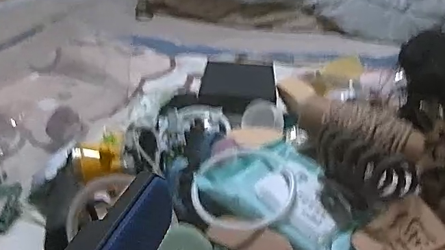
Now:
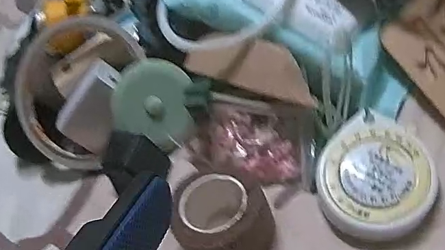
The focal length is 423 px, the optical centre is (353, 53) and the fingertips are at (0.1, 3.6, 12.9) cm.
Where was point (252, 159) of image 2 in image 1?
out of view
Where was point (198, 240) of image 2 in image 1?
out of view
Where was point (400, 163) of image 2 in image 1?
out of view
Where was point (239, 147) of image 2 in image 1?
out of view
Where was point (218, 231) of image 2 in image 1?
out of view
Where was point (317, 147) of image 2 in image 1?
out of view
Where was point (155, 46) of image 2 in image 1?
[184, 213]
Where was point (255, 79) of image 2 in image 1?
out of view
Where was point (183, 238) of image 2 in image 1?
out of view
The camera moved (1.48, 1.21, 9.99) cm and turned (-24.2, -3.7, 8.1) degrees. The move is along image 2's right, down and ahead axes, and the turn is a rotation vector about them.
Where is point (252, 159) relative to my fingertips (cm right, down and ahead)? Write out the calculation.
Match in image 1: out of view, so can't triangulate
Estimated depth ≈ 19.2 cm
Right of the camera ≈ -4.8 cm
Down from the camera ≈ 5.0 cm
Offset = (right, down, depth) - fingertips = (-4.8, 5.0, 19.2) - (0.1, 3.6, 12.9) = (-4.9, 1.4, 6.3) cm
Is that point where the fingertips would close? no
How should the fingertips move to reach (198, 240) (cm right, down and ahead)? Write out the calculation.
Match in image 1: out of view, so can't triangulate
Estimated depth ≈ 14.3 cm
Right of the camera ≈ -6.0 cm
Down from the camera ≈ 7.2 cm
Offset = (right, down, depth) - fingertips = (-6.0, 7.2, 14.3) - (0.1, 3.6, 12.9) = (-6.1, 3.6, 1.4) cm
Is that point where the fingertips would close? no
